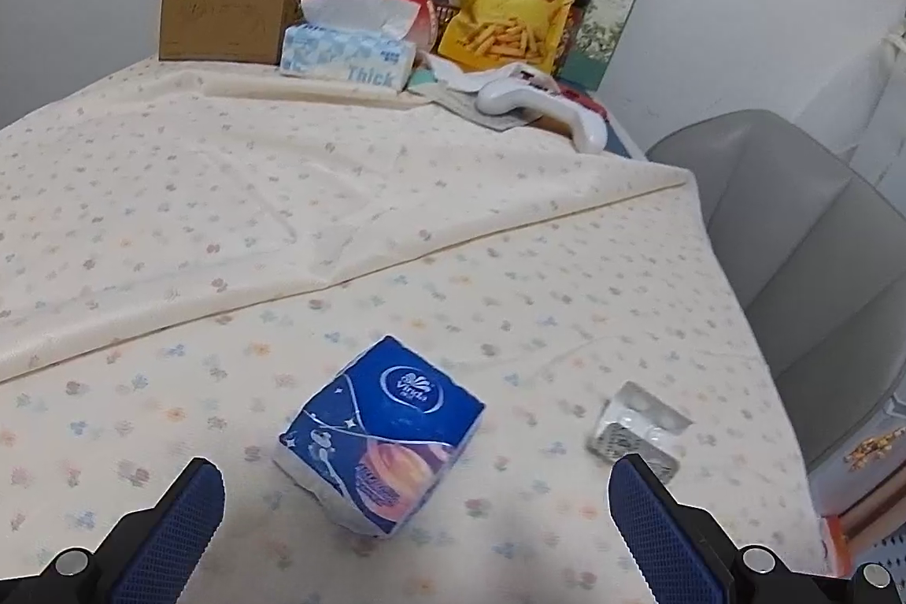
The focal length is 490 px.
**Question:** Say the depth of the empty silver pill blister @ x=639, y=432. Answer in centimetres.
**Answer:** 20.1

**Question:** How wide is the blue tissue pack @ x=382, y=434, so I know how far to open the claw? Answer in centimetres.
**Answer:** 5.6

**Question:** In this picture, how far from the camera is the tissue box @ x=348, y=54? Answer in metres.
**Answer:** 0.452

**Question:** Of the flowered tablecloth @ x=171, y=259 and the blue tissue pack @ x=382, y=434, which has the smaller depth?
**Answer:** blue tissue pack

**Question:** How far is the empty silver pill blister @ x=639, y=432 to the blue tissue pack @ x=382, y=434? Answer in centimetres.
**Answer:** 11.8

